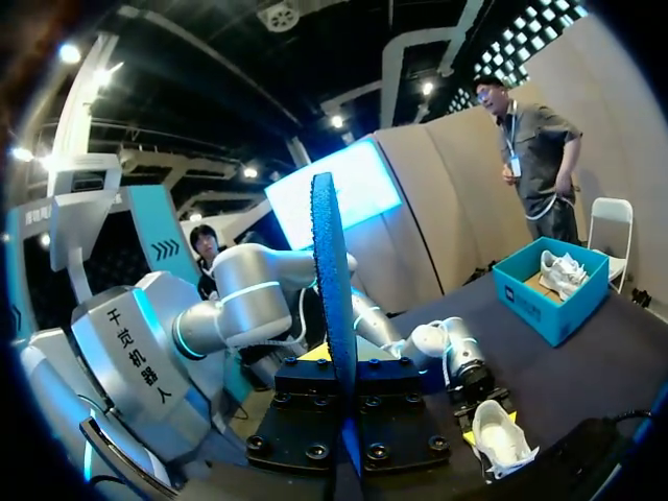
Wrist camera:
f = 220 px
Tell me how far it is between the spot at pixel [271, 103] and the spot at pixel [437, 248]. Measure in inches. 157.2 inches
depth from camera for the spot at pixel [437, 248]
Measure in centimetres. 199.2 centimetres
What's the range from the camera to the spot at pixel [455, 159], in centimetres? 200.2 centimetres
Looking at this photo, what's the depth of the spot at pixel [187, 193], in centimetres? 402.1 centimetres
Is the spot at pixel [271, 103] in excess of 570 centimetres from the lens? no
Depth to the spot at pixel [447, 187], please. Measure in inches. 80.7 inches
